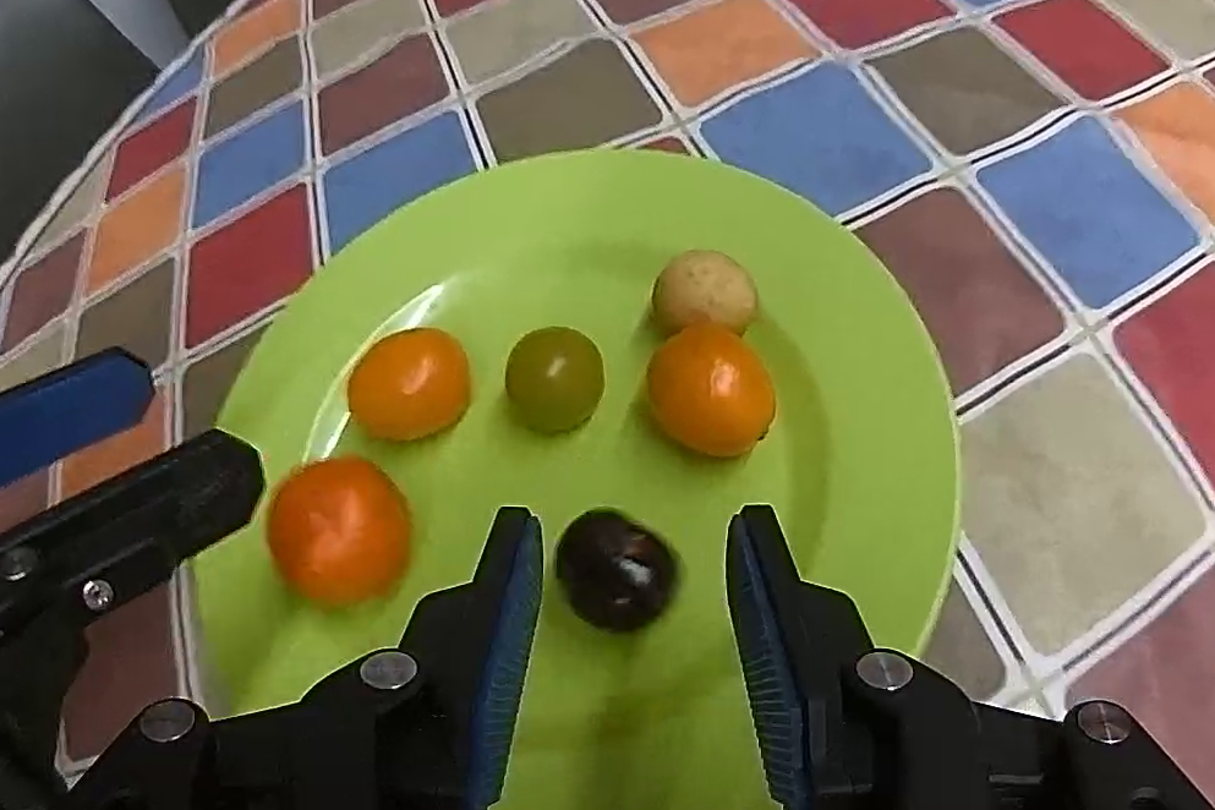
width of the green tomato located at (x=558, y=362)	0.027 m
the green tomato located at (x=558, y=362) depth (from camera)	0.202 m
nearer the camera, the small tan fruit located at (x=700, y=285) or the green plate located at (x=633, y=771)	The green plate
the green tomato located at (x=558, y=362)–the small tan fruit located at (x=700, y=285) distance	0.043 m
